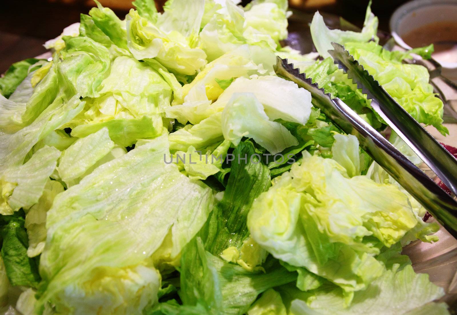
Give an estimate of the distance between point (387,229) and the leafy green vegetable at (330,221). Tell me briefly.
Around 4.6 centimetres, point to point.

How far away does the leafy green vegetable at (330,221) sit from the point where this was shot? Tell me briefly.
Close to 23.8 centimetres.

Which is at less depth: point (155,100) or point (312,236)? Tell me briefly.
Point (312,236) is in front.

